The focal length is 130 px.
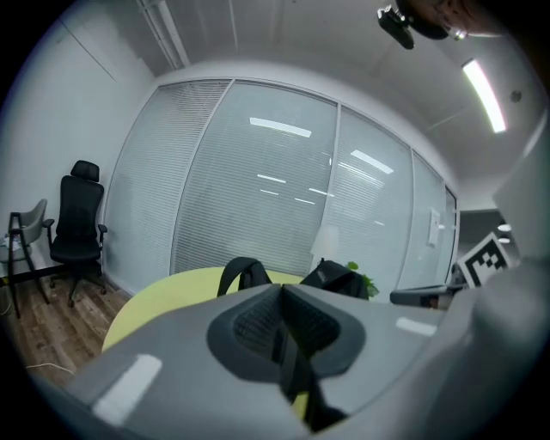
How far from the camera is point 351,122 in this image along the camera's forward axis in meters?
1.026

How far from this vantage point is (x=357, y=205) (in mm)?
997

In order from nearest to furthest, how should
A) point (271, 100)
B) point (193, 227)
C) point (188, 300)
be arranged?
1. point (188, 300)
2. point (193, 227)
3. point (271, 100)

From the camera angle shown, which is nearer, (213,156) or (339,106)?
(213,156)

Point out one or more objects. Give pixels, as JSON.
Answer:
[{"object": "backpack", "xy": [331, 276]}]

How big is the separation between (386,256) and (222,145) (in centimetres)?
178.5

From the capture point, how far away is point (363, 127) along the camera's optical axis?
3.414ft

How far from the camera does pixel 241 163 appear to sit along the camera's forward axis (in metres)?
0.916

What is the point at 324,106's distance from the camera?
3.292ft

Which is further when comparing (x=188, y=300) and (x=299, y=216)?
(x=299, y=216)

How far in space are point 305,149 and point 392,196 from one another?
997mm

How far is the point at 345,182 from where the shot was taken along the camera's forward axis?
989 mm

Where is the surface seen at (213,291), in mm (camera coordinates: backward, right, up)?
(-496, -278, -319)

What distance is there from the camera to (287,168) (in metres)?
0.948

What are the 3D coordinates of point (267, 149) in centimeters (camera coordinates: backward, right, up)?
(-93.8, -6.9, 54.4)

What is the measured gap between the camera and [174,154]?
2.821ft

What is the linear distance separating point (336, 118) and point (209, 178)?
1288 mm

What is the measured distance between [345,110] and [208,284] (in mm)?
1866
